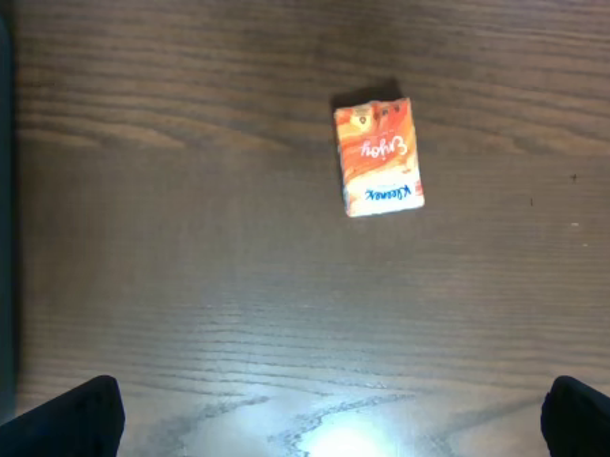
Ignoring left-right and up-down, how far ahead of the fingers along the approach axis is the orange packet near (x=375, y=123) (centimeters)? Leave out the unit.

23.0

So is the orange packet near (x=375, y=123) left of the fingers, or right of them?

right

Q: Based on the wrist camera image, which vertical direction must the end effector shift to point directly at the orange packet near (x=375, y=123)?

up

